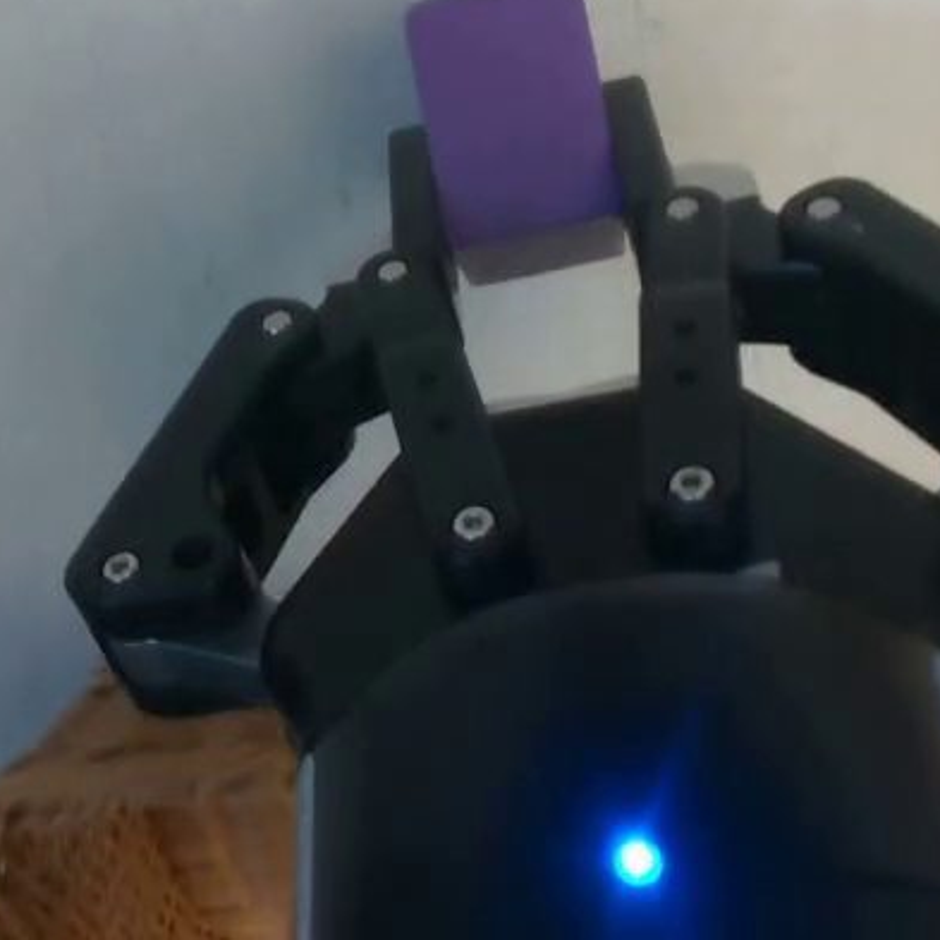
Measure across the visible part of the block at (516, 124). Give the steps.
Physical size ≈ 2.4 cm
Endpoints: (429, 142), (603, 107)
Size in the image = √((603 − 429)² + (142 − 107)²) = 177 px
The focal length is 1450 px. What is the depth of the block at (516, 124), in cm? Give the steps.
Distance from the camera = focal length × physical size / size in the image = 1450 × 2.4 / 177 = 19.7 cm
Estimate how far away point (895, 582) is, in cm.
12.8
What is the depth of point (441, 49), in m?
0.207
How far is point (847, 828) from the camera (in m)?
0.100
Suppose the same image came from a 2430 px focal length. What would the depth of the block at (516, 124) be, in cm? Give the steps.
Distance from the camera = focal length × physical size / size in the image = 2430 × 2.4 / 177 = 32.9 cm
